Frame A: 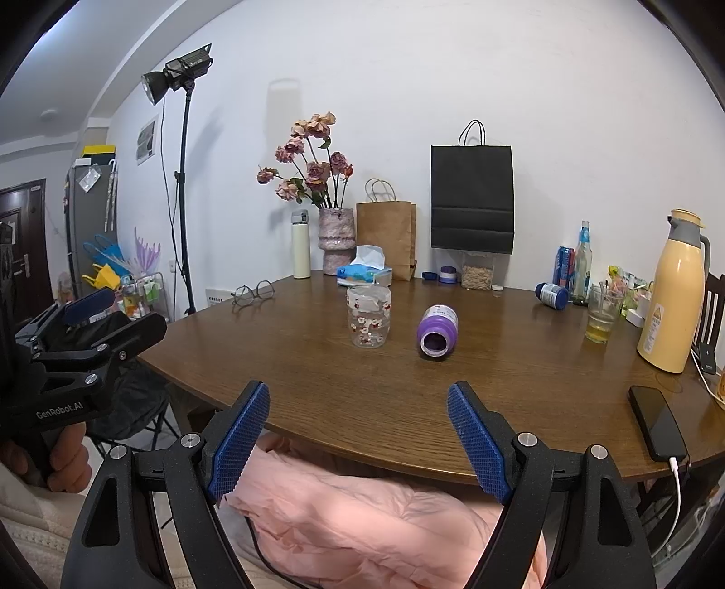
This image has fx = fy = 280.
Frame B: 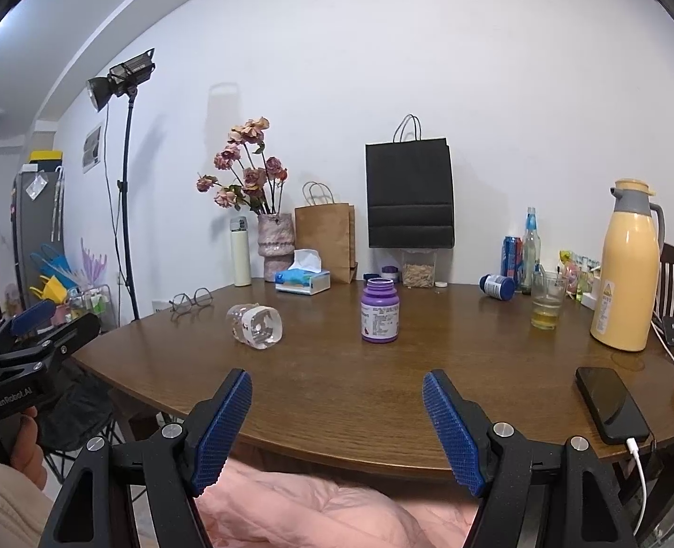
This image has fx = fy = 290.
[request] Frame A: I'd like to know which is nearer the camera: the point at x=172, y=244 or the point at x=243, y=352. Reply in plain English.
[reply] Going with the point at x=243, y=352.
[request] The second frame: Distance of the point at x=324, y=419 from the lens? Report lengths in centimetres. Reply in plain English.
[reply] Somewhere near 27 centimetres.
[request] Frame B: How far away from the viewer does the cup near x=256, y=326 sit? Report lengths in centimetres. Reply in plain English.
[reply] 44 centimetres.
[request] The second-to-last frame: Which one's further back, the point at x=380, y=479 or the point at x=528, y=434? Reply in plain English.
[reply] The point at x=380, y=479.
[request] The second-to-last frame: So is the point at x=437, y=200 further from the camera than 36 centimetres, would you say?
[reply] yes
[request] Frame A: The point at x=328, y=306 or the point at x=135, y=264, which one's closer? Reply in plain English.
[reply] It looks like the point at x=328, y=306 is nearer.
